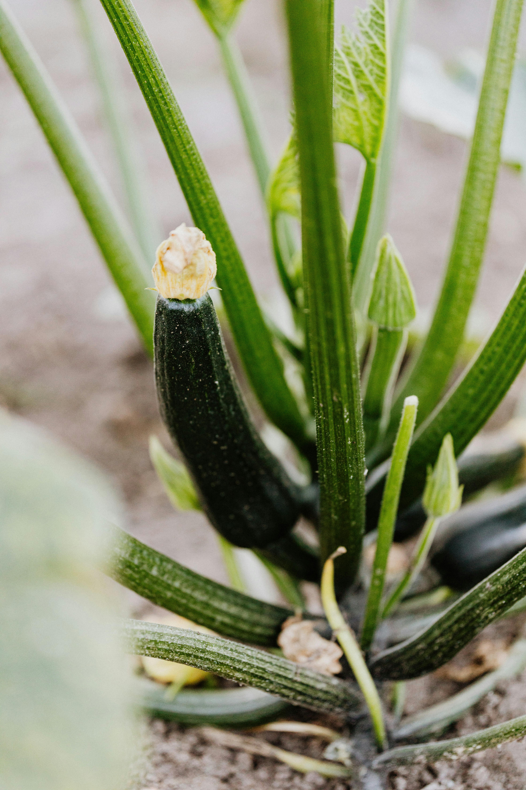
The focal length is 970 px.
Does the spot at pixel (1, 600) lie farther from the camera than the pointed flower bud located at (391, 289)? no
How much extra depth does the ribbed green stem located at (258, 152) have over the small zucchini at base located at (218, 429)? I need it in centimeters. about 14.5 cm
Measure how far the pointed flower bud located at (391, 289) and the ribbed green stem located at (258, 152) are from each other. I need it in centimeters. about 18.7 cm
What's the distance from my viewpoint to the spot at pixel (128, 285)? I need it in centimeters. about 57.7 cm
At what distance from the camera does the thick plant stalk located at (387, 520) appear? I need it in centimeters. about 48.8 cm
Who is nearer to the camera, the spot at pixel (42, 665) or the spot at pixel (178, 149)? the spot at pixel (42, 665)
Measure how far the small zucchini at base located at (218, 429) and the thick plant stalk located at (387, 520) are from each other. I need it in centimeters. about 9.7 cm
